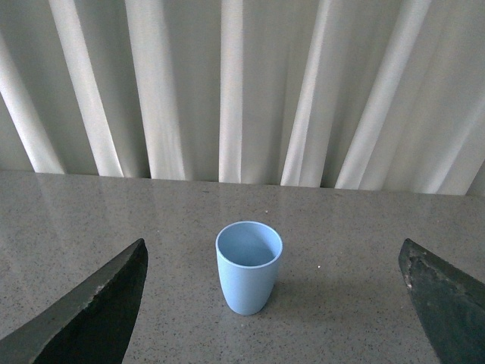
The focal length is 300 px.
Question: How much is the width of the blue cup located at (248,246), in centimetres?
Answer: 6.8 centimetres

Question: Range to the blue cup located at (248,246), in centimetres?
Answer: 40.4 centimetres

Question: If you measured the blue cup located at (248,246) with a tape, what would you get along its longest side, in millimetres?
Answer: 118 millimetres

